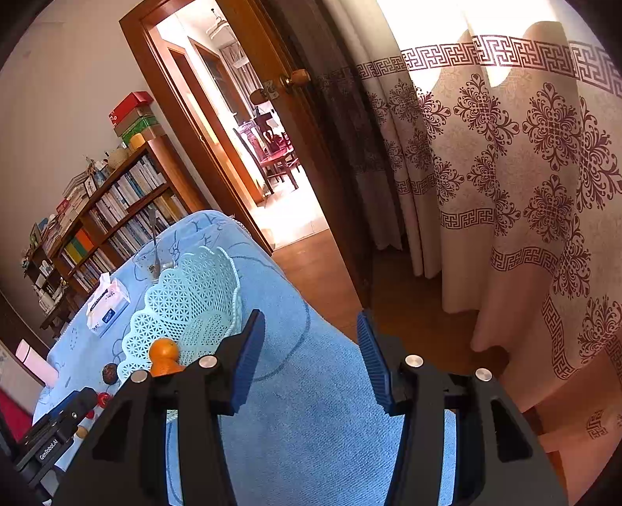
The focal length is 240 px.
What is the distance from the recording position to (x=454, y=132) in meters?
0.391

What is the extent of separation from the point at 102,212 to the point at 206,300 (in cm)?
156.4

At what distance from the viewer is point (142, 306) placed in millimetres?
366

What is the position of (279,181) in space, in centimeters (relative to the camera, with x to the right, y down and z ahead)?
(-39.7, -91.4, 298.3)

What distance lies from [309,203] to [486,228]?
71.02 inches

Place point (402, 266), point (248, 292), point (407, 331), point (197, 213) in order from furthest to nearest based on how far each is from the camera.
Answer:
point (402, 266) > point (407, 331) > point (197, 213) > point (248, 292)

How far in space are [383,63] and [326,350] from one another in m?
0.693

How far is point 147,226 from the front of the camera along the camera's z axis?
126.4 cm

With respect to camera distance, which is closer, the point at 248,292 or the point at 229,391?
the point at 229,391

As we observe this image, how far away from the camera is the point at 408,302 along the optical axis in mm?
925

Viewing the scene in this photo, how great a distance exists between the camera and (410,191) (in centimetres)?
75.2

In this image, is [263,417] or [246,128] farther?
[246,128]

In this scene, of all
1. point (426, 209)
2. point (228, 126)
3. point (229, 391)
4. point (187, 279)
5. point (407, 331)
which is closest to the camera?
point (229, 391)

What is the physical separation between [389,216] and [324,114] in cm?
53.0

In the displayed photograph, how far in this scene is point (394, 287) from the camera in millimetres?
1017

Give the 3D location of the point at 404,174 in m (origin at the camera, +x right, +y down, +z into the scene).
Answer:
(0.306, -0.255, 0.718)

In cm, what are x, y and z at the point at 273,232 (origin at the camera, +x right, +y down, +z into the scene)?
(-31.3, -17.3, 202.2)

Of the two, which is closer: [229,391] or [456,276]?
[229,391]

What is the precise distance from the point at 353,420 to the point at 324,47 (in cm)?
100.9

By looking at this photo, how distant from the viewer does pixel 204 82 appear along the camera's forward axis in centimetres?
190.6

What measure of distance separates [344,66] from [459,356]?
3.614 feet

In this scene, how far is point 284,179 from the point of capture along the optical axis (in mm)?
3006

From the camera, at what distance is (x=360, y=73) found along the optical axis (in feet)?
1.766
